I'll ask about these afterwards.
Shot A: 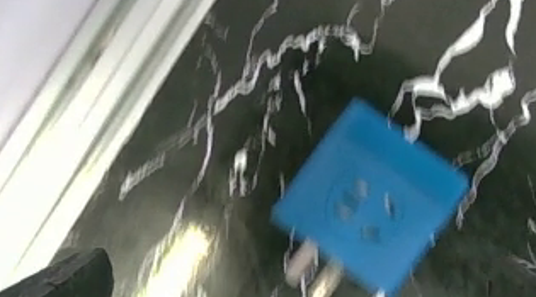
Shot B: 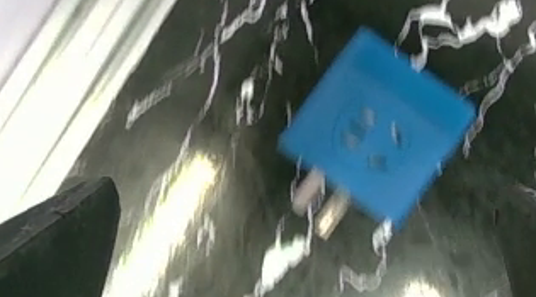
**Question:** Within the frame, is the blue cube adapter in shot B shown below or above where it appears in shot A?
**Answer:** Above.

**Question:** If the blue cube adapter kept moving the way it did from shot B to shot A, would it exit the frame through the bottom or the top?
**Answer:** The bottom.

